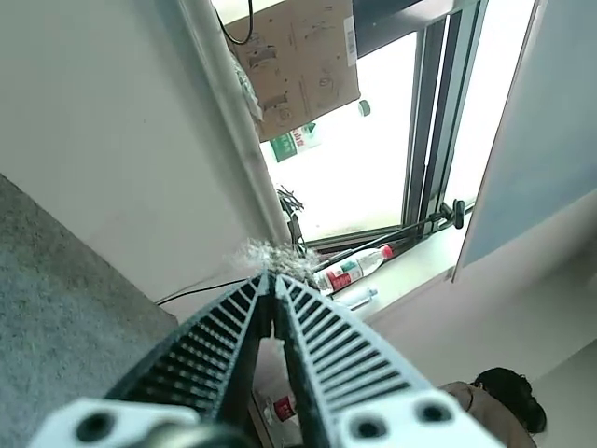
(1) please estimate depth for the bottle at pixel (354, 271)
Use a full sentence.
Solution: The estimated depth of the bottle at pixel (354, 271) from the camera is 37.4 inches.
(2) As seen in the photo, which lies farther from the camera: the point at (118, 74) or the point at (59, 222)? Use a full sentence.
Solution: Of the point at (118, 74) and the point at (59, 222), the one sitting further away is the point at (59, 222).
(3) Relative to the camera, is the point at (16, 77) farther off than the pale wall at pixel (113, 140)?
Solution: nope
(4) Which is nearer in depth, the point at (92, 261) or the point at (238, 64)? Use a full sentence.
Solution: Between the point at (92, 261) and the point at (238, 64), the one closer to the camera is the point at (238, 64).
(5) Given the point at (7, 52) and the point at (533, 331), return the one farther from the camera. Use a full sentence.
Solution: Measured from the camera, the farther of the point at (7, 52) and the point at (533, 331) is the point at (533, 331).
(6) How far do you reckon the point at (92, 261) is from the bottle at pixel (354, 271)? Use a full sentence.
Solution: Measured point to point, the point at (92, 261) and the bottle at pixel (354, 271) are 22.1 inches apart.
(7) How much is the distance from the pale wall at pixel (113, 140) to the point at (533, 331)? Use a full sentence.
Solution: The direct distance between the pale wall at pixel (113, 140) and the point at (533, 331) works out to 81.8 inches.
